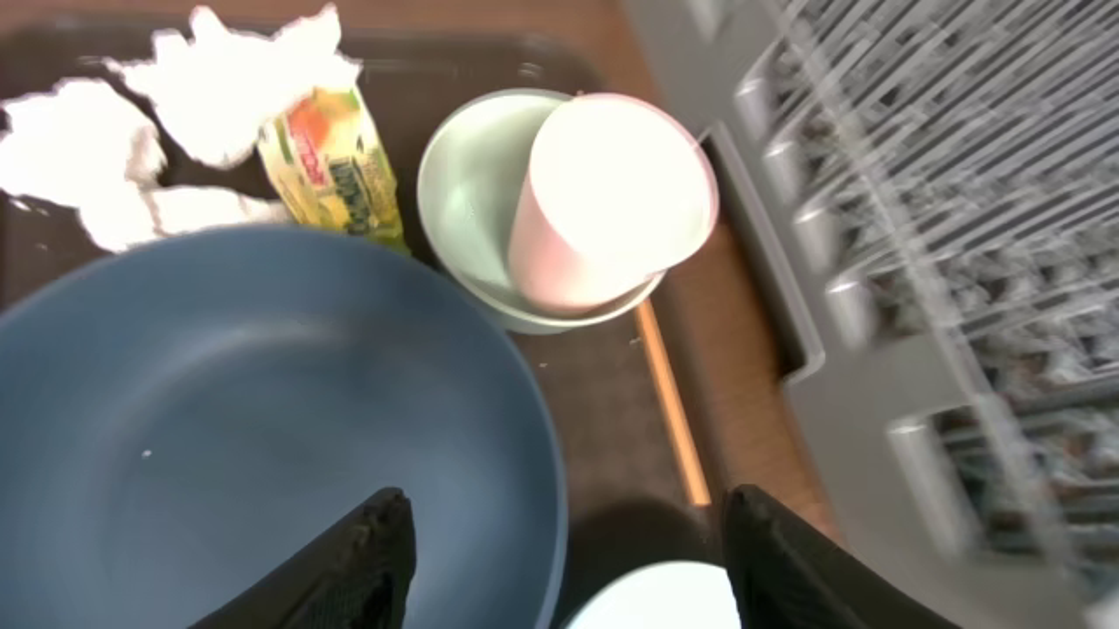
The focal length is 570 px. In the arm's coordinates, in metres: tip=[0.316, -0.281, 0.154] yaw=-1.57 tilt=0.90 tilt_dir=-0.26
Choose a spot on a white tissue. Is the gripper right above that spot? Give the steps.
White tissue: at (79, 142)
Spot straight below the gripper: (439, 540)
Offset right in the image ≈ -0.164 m
Offset up in the image ≈ 0.149 m
Image right, in the arm's axes = (cos(yaw), sin(yaw)) = (cos(-1.57), sin(-1.57)) = (0.001, -1.000)
Image up, in the arm's axes = (-sin(yaw), cos(yaw)) = (1.000, 0.001)
Move = offset right × image right + offset up × image up = -0.164 × (0.001, -1.000) + 0.149 × (1.000, 0.001) = (0.149, 0.164) m
Goal = tip + move = (0.316, -0.281) + (0.149, 0.164) = (0.465, -0.117) m
Distance to move = √(0.149² + 0.164²) = 0.222 m
Lined up (within 0.02 m)? 0.222 ≥ 0.02, so no
